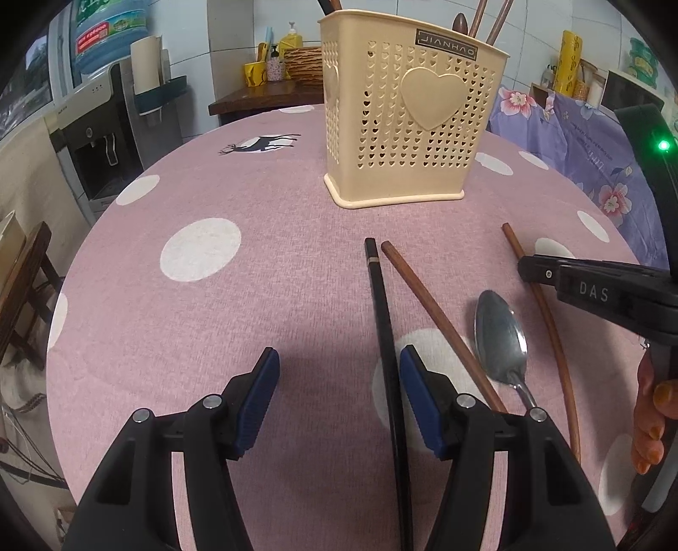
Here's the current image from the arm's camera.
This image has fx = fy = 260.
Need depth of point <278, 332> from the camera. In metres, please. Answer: 0.136 metres
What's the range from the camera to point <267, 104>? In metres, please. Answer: 0.584 metres
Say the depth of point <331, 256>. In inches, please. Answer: 6.8 inches
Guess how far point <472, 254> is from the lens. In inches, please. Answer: 7.0 inches
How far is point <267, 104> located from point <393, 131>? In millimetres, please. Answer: 632 millimetres
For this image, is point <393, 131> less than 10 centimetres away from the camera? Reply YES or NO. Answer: NO
